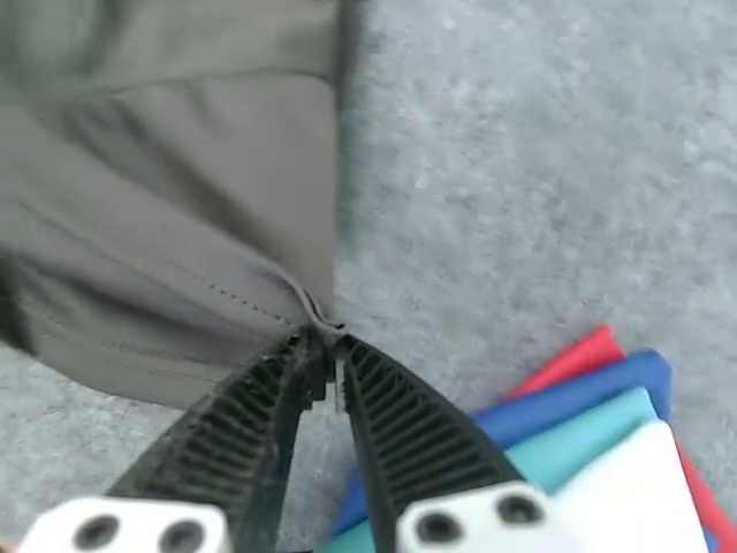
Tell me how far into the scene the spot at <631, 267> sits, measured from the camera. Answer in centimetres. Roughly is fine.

about 22 cm

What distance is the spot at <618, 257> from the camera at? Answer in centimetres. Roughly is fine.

about 22 cm

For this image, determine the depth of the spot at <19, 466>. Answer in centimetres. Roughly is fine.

about 18 cm

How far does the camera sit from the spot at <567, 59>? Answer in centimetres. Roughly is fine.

about 20 cm

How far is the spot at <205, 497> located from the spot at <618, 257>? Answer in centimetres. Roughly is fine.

about 20 cm

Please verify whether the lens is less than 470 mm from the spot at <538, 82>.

yes

